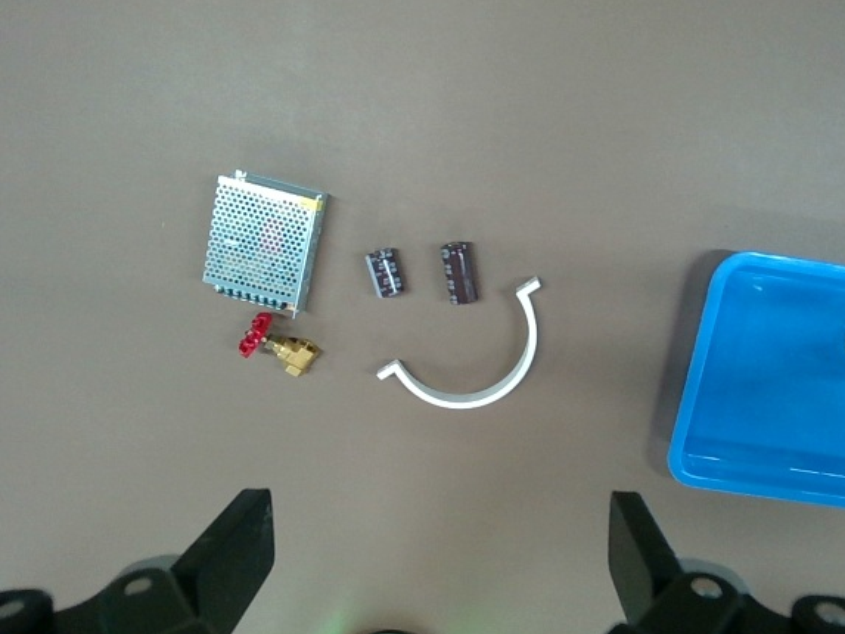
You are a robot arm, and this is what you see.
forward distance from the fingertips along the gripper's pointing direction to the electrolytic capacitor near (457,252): 42.7 centimeters.
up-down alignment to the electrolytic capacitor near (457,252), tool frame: Up by 8.0 centimeters.
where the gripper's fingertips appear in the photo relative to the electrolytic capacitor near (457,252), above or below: Below.
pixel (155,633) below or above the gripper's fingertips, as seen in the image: Below.
